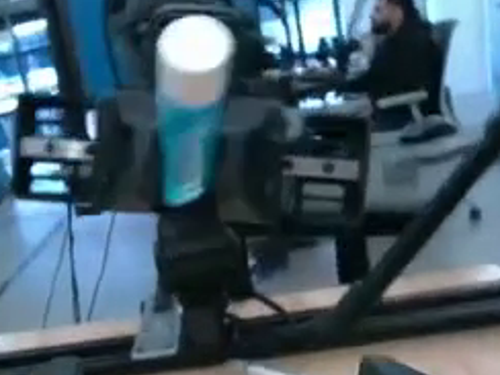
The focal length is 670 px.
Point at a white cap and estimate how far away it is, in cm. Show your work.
Pixel: (197, 42)
Endpoints: (195, 15), (195, 105)
Span in pixels = 105 - 15 = 90 px
Real span ~ 2.8 cm
Distance = focal length * real span / span in pixels = 670 * 2.8 / 90 = 20.8 cm
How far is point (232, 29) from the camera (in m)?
0.342
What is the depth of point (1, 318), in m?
3.678
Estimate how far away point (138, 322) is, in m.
0.826
